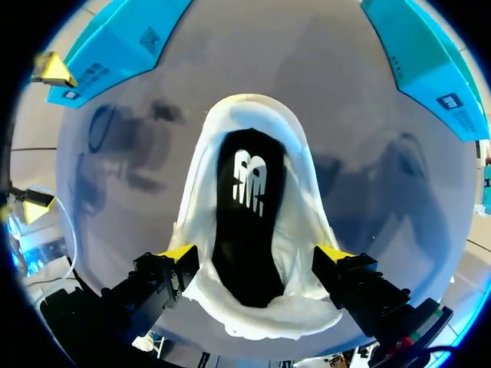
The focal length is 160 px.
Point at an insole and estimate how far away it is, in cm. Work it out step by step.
Location: (251, 168)
Opposite edges: (216, 217), (275, 218)
Size in pixels = √((275 − 216)² + (218 − 217)²) = 59 px
True size ≈ 5.6 cm
Distance from the camera = focal length × true size / size in pixels = 160 × 5.6 / 59 = 15.2 cm
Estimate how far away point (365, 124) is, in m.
0.168
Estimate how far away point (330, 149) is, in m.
0.176
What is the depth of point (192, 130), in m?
0.182
